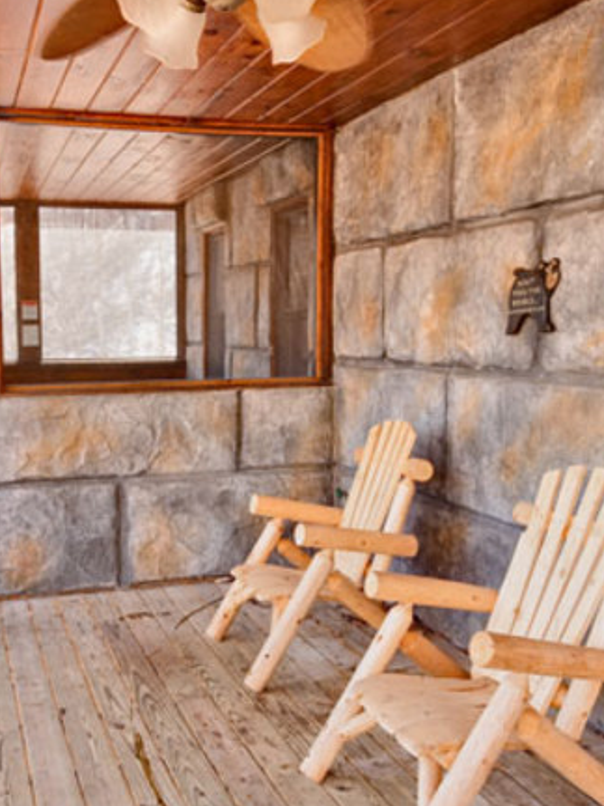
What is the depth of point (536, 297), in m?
2.562
